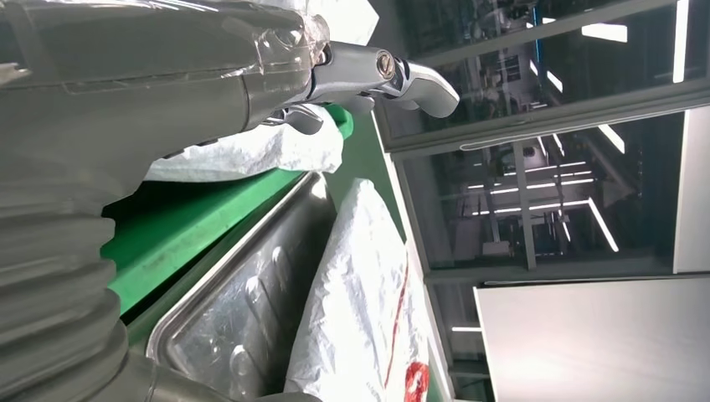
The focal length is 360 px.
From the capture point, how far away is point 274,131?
231 millimetres
